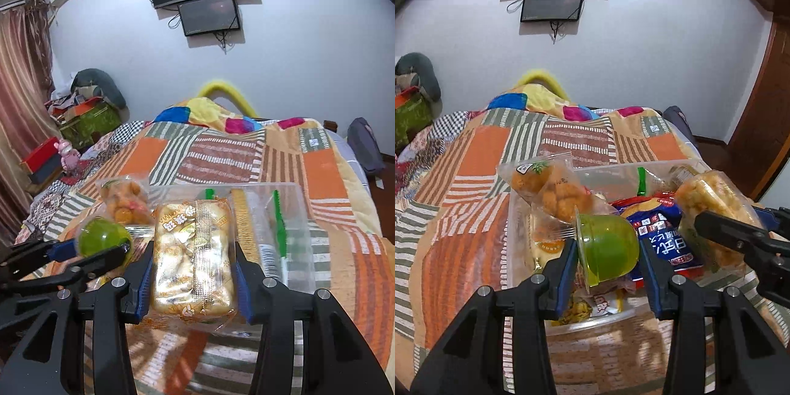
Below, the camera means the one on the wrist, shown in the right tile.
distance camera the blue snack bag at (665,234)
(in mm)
148 millimetres
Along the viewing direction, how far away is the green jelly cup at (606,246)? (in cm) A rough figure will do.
10 centimetres
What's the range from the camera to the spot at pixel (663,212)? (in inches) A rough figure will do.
6 inches
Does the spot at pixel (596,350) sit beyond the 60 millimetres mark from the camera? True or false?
True
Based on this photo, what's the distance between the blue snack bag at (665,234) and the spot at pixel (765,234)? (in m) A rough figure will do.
0.09 metres
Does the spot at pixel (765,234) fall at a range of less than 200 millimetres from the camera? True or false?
True
